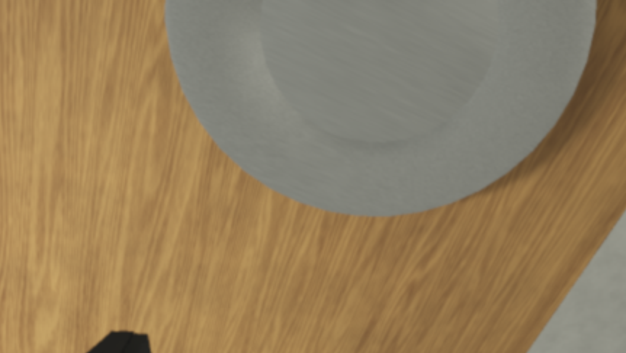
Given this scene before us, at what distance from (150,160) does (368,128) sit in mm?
159

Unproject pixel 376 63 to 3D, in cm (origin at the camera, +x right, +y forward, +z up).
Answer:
(4.2, 33.8, 7.3)

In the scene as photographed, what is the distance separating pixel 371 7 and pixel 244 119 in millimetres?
110

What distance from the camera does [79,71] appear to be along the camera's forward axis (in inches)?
14.22

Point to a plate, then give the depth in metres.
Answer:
[379, 39], 0.330 metres

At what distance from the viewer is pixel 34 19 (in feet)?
1.13

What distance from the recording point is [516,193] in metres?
0.38

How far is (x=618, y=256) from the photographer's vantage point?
1415 millimetres

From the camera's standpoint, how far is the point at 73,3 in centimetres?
33.8

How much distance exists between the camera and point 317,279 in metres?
0.44

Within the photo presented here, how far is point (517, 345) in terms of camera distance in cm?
46.3

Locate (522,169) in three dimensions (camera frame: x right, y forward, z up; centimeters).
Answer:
(15.2, 37.3, 0.5)

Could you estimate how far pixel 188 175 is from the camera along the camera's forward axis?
39.6 cm
